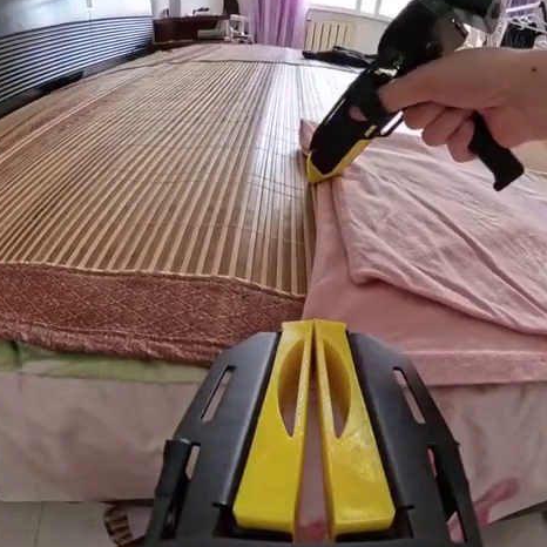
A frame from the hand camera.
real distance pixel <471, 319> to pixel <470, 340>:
3.2 cm
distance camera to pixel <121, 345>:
29.8 cm
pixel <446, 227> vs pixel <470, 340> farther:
pixel <446, 227>
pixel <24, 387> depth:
29.4 cm
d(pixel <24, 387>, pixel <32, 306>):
9.0 cm
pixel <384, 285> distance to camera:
35.0 cm
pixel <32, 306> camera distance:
32.8 cm
